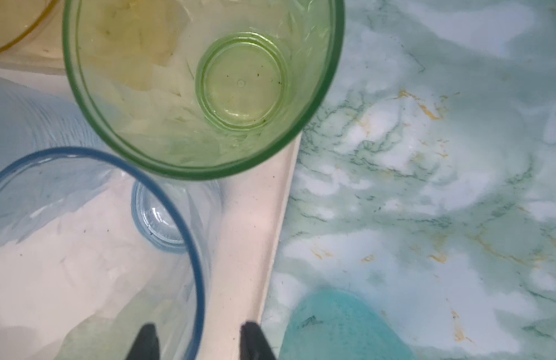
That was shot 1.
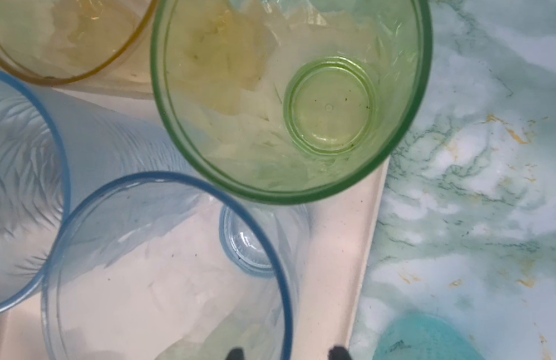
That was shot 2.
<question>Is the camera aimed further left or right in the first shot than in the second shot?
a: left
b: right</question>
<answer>b</answer>
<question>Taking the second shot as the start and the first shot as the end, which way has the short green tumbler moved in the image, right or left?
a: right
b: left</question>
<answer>b</answer>
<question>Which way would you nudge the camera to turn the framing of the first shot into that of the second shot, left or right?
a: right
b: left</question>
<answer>b</answer>
